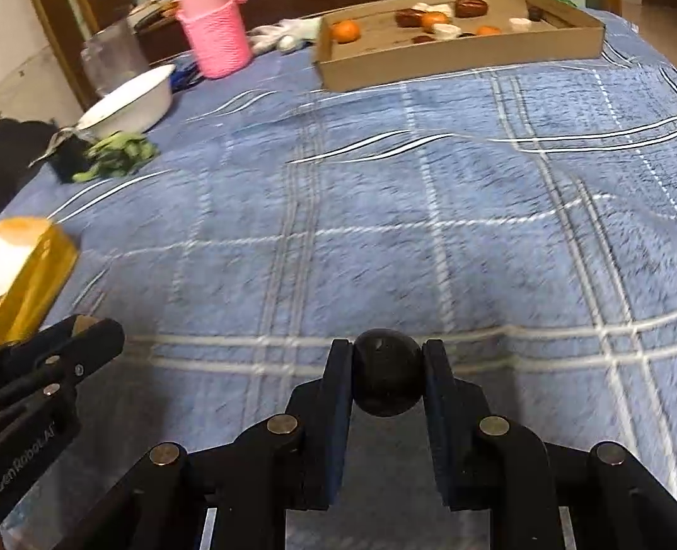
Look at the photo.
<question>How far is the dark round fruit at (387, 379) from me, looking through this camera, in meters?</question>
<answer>0.107</answer>
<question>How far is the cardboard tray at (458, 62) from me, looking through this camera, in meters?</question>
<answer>0.305</answer>
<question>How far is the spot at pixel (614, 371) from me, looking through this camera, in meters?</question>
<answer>0.122</answer>
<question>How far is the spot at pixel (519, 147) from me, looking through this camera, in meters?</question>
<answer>0.224</answer>
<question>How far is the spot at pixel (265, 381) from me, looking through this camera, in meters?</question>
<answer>0.169</answer>
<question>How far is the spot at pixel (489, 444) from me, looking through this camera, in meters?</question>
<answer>0.068</answer>
